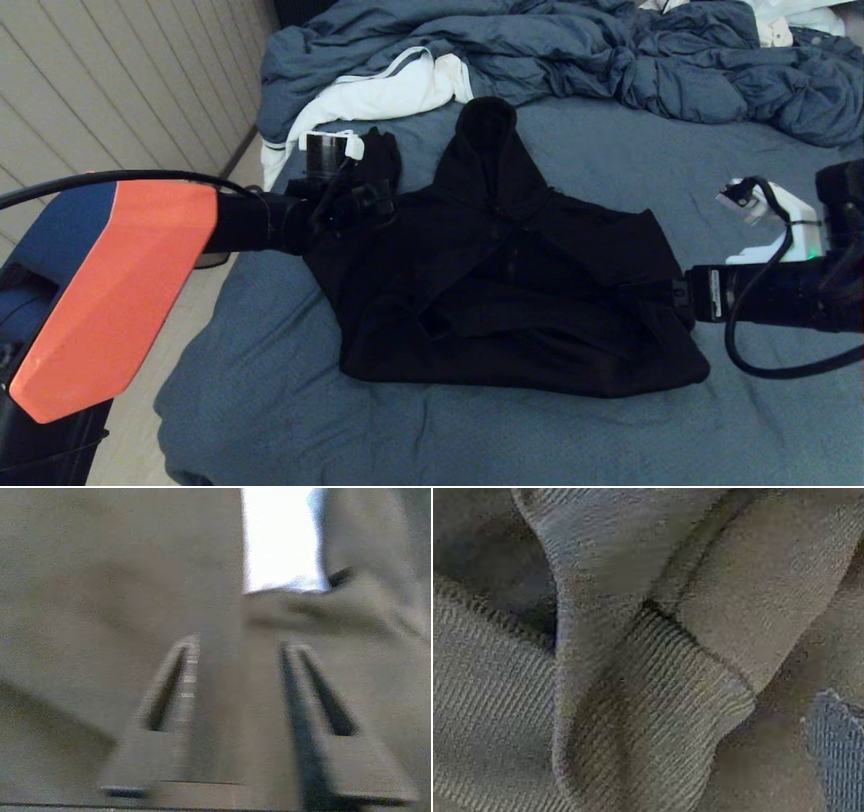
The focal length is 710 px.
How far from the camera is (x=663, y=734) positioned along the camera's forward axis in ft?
0.576

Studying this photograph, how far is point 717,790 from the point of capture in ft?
0.682

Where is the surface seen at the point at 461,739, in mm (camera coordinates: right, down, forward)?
(-54, 25, 197)

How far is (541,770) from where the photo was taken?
196 mm

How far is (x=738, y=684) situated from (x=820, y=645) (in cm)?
4.0

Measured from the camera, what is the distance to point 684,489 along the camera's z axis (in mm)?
160

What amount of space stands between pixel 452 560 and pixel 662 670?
8.6 centimetres

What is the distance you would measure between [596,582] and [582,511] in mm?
19

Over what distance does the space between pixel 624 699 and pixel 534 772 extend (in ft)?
0.126

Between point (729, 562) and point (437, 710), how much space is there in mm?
88

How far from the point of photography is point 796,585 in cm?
17.7

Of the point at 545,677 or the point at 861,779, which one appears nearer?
the point at 861,779

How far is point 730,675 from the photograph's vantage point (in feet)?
0.559

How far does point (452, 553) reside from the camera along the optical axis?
0.728ft

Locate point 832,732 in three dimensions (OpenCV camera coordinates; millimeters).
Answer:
(28, 13, 121)

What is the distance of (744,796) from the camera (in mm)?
207

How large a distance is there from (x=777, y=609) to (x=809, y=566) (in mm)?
12

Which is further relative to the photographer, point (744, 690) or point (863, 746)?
point (744, 690)

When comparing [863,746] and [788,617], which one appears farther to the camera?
[788,617]

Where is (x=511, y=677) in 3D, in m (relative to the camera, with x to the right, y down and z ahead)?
(-0.038, 0.007, 0.194)

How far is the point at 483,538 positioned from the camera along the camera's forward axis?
22.2cm
